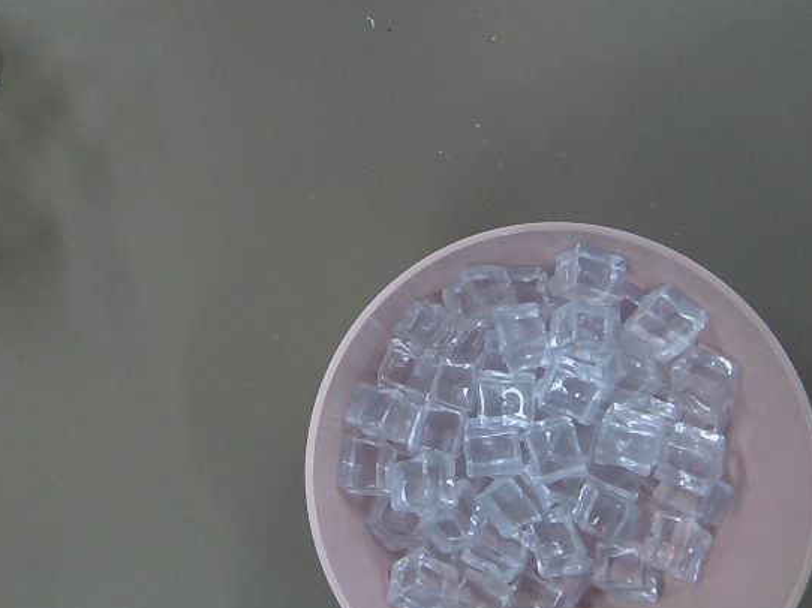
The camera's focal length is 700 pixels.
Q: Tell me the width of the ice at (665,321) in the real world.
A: 2.8 cm.
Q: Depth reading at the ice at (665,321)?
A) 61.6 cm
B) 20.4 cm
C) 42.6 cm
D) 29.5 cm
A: D
